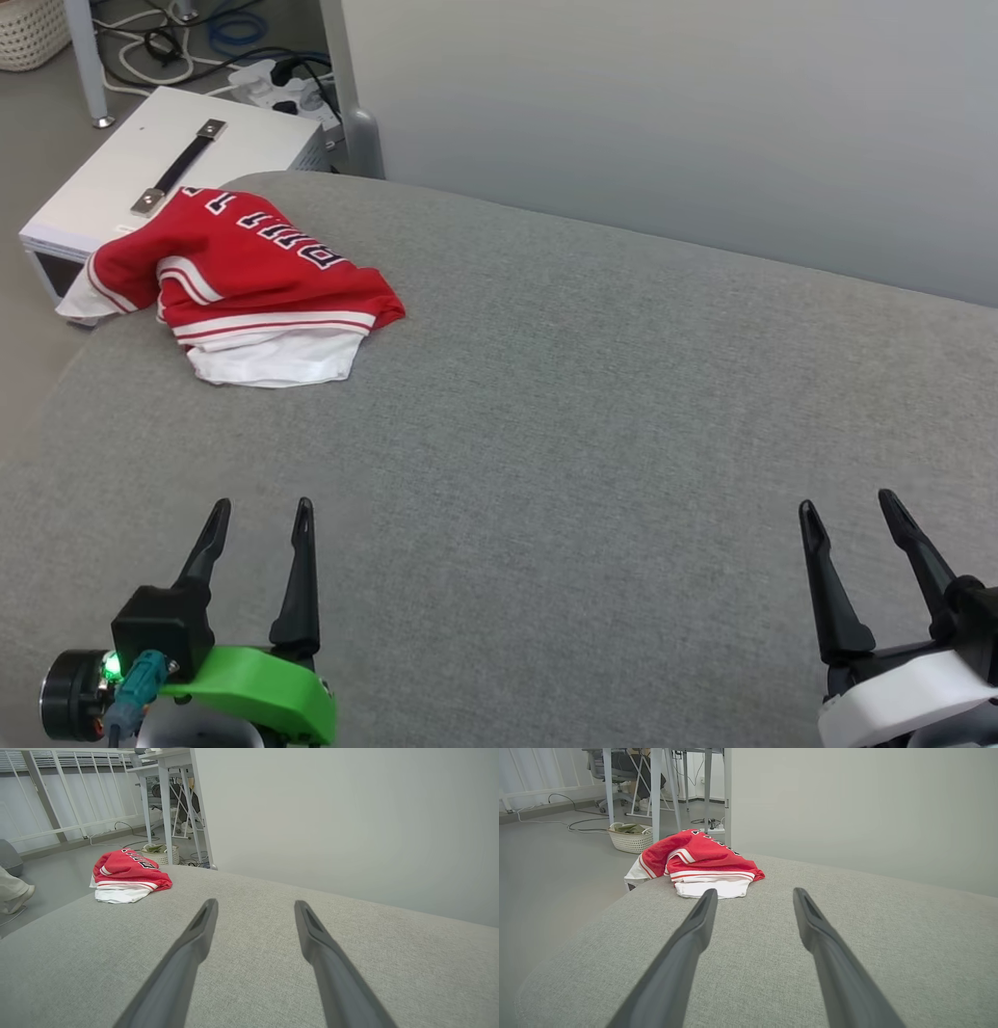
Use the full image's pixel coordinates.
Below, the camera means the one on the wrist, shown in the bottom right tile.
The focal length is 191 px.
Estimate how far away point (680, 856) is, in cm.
35.3
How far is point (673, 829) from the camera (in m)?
1.823
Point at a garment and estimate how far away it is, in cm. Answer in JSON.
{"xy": [702, 858], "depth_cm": 35.8}
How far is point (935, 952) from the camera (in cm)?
25.8
